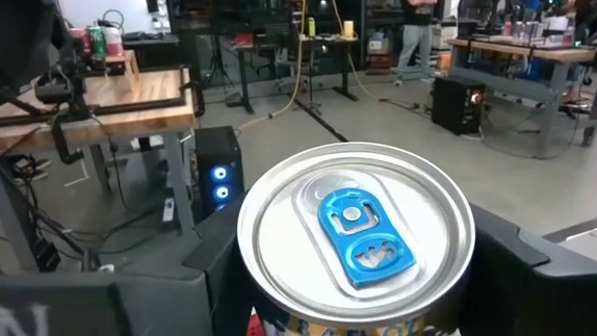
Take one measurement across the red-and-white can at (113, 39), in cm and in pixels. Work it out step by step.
Real size ~ 12.6 cm
Edges: (111, 27), (116, 55)
Size in the image = sqrt((116 - 111)**2 + (55 - 27)**2) = 28 px
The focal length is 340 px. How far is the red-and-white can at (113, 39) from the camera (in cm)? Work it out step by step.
Depth = focal length * real size / size in the image = 340 * 12.6 / 28 = 153.0 cm
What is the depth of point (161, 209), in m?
1.910
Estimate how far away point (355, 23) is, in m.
4.454
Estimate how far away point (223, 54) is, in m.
4.284
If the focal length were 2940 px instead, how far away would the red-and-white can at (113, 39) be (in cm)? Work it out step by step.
Depth = focal length * real size / size in the image = 2940 * 12.6 / 28 = 1323.0 cm
